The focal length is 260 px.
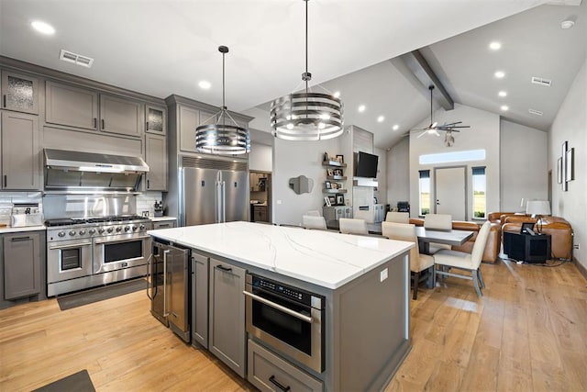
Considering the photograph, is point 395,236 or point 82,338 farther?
point 395,236

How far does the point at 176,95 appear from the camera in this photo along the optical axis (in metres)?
4.18

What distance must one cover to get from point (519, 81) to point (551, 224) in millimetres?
2824

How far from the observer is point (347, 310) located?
4.53ft

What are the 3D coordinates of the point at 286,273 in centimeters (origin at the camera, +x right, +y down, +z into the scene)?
(-4, 42, 141)

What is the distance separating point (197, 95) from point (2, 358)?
372 cm

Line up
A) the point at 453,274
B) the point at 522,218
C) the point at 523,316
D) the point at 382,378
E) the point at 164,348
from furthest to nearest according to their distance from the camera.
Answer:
the point at 522,218, the point at 453,274, the point at 523,316, the point at 164,348, the point at 382,378

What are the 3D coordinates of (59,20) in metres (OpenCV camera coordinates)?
(-2.17, -1.62, 2.40)

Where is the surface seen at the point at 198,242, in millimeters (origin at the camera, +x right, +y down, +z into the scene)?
(-784, 387, 2143)

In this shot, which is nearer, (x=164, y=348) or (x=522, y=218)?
(x=164, y=348)

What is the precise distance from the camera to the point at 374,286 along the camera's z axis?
1.64m

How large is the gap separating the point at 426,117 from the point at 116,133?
31.9 feet

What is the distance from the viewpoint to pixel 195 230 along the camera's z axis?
2805 millimetres

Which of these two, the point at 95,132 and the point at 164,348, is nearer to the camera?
the point at 164,348

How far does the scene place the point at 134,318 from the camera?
2.73 meters

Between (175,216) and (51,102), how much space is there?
84.9 inches

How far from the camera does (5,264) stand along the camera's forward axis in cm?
286

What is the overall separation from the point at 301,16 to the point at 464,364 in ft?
10.5

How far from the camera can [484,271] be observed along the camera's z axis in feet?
14.0

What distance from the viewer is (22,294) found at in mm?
2986

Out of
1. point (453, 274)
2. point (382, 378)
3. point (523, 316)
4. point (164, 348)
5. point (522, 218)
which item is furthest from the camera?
point (522, 218)

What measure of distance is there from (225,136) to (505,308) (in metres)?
3.57

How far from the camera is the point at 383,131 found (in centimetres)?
918
